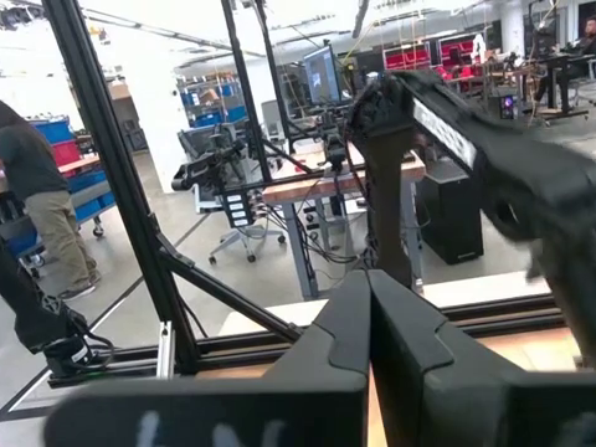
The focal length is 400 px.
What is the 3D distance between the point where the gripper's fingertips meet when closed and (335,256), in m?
2.605

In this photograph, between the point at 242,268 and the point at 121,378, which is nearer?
the point at 121,378

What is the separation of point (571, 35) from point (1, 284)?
256.78 inches

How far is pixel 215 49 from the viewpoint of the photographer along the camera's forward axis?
5.149m

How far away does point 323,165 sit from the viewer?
6.605ft

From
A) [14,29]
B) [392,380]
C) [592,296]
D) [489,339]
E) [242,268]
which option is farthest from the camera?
[14,29]

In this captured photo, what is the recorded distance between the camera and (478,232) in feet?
7.947

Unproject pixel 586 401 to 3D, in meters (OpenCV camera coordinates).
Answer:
(0.025, 0.015, 0.033)

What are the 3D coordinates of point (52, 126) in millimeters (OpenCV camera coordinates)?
(-2110, -845, 3633)

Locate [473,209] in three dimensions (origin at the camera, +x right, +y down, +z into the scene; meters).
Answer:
(1.081, -0.088, 2.377)

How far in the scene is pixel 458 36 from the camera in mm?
4940

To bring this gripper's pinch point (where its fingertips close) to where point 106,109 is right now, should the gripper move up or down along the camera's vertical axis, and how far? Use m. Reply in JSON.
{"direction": "up", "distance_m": 0.182}

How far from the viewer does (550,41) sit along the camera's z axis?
499.9 centimetres

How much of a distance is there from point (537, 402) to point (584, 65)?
6.664 metres

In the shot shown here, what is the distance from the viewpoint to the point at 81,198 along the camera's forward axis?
148.69 inches

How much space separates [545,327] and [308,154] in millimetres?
1839

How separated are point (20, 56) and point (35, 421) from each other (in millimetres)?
4225

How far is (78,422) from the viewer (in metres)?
0.037

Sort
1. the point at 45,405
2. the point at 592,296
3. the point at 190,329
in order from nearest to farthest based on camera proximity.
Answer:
1. the point at 592,296
2. the point at 190,329
3. the point at 45,405

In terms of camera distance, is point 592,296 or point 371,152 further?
point 371,152

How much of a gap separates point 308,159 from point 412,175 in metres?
0.648

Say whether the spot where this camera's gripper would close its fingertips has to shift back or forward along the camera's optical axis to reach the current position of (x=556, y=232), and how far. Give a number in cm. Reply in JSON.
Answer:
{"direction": "forward", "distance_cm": 13.7}

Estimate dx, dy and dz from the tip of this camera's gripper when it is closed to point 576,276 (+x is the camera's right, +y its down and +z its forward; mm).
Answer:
(160, 17, 135)

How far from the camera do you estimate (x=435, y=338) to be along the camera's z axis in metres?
0.067

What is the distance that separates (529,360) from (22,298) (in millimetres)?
807

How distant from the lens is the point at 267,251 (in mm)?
3307

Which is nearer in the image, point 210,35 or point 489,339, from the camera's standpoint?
point 489,339
